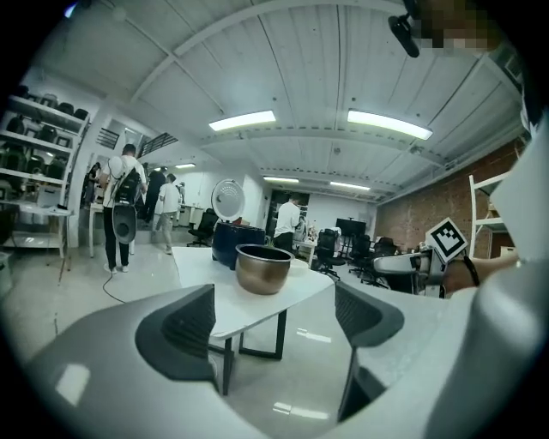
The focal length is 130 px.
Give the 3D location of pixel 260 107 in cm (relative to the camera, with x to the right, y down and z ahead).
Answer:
(-26.8, -194.3, 178.0)

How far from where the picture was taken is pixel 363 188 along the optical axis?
356.8cm

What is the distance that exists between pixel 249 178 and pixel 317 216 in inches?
118.84

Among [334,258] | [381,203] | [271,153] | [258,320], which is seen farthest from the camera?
[381,203]

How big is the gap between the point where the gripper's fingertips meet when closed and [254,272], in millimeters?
325

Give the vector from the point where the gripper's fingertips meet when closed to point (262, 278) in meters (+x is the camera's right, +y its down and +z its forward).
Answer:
(-0.054, 0.134, 0.295)

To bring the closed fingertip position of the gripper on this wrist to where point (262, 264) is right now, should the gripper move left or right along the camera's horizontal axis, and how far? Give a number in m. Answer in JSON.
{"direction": "left", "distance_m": 0.050}

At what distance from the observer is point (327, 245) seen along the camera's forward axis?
303.6 cm

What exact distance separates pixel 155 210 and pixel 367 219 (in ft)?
26.257

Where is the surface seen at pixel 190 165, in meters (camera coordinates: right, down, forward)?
(-3.244, -2.136, 4.142)

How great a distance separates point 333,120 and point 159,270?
3.686 meters

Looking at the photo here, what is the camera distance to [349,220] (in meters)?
4.790

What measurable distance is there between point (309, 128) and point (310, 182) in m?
2.605

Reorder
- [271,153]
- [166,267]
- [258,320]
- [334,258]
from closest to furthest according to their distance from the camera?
[258,320], [166,267], [334,258], [271,153]

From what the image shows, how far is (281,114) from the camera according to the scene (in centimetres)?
188.8

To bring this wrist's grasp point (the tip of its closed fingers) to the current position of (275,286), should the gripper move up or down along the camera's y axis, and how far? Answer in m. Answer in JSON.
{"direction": "down", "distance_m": 0.178}

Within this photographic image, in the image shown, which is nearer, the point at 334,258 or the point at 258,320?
the point at 258,320

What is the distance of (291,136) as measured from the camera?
7.396 feet

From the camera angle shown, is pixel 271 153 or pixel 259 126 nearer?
pixel 259 126

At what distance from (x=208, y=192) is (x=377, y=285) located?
5.548 meters

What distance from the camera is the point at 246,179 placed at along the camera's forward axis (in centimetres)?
402.3

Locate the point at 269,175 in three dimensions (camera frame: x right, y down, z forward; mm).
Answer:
(-225, -1642, 4441)

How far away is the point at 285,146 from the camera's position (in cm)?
288.3

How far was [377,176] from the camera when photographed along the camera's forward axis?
308.7 centimetres

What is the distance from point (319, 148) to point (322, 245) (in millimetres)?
2315

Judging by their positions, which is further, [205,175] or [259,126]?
[205,175]

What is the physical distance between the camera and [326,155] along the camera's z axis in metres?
2.932
